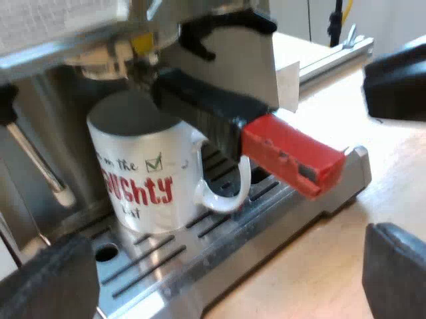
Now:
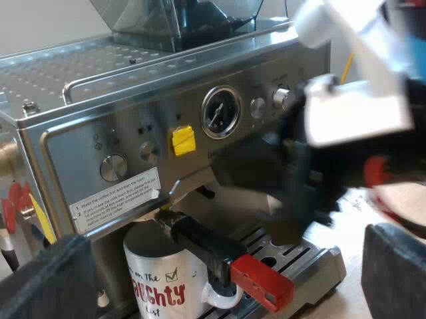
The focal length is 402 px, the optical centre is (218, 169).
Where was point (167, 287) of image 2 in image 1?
[148, 179]
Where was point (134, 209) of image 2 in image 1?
[86, 31]
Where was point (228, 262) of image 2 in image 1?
[239, 125]
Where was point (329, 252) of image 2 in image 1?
[354, 151]
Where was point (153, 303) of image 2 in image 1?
[130, 200]
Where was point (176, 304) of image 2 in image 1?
[160, 202]
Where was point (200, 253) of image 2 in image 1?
[195, 117]
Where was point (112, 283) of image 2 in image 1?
[77, 177]
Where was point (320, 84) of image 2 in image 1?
out of view
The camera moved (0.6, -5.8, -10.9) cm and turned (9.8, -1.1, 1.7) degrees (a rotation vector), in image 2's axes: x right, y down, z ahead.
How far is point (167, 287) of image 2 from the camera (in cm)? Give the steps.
In image 1: (148, 179)
Lens distortion: small
Corrected for the turn = (148, 179) rotated by (-9.8, 1.1, -1.7) degrees = (156, 251)
Shift in y = 251 − 287 = -36 px
Pixels from centre = 251 − 169 = 82 px
Depth = (focal length × move down − pixels from centre × move ahead) / shift = (402 × (-5.8) − 82 × (-10.9)) / (-36) = (-2331.6 − (-893.8)) / (-36) = -1437.8 / (-36) = 39.9 cm
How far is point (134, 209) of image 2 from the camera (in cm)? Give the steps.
In image 1: (86, 31)
Lens distortion: small
Corrected for the turn = (86, 31) rotated by (-9.8, 1.1, -1.7) degrees = (97, 108)
Shift in y = 108 − 209 = -101 px
Pixels from centre = 108 − 169 = -61 px
Depth = (focal length × move down − pixels from centre × move ahead) / shift = (402 × (-5.8) − (-61) × (-10.9)) / (-101) = (-2331.6 − 664.9) / (-101) = -2996.5 / (-101) = 29.7 cm
